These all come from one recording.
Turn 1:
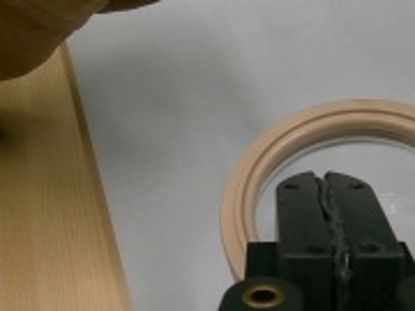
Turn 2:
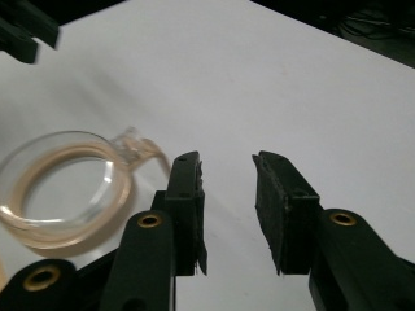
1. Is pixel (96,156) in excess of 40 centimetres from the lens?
No.
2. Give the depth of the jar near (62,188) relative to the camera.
~28.8 centimetres.
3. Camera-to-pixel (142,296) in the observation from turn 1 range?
~23.3 centimetres.
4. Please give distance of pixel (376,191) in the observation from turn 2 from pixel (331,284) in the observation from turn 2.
~23.7 centimetres.
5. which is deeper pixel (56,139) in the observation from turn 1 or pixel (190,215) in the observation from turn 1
Pixel (56,139) in the observation from turn 1.
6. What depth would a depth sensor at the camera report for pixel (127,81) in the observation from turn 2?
~38.8 centimetres.
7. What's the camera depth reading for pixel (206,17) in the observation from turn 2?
~48.3 centimetres.
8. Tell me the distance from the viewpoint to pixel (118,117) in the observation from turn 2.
~34.6 centimetres.
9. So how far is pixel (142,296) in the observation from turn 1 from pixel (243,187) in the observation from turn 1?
~12.0 centimetres.
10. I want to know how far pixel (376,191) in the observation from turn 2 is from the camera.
~26.3 centimetres.
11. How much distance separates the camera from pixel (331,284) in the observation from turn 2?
~6.4 centimetres.
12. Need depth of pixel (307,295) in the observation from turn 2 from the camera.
~21.2 centimetres.
